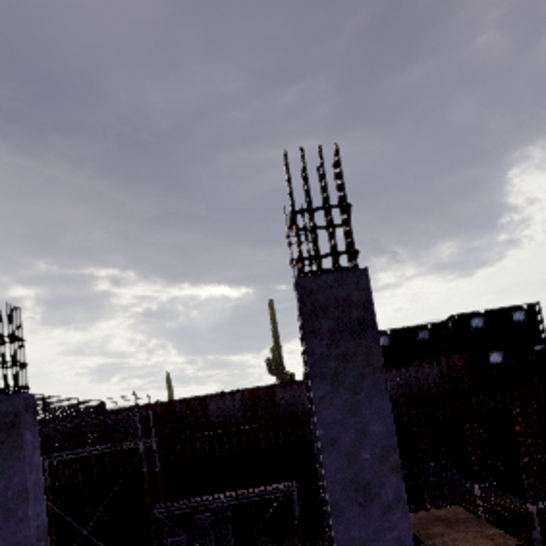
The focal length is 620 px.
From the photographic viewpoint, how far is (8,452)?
32.0 feet

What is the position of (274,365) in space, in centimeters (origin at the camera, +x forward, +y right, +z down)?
(4731, 37, 723)

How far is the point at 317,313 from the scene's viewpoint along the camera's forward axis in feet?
16.2

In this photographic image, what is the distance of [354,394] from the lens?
187 inches

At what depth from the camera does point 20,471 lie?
31.7ft

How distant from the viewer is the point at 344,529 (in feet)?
14.8

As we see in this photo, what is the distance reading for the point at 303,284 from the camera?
197 inches

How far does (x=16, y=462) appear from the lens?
382 inches

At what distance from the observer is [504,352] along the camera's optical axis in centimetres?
3613

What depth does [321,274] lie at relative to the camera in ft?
16.4
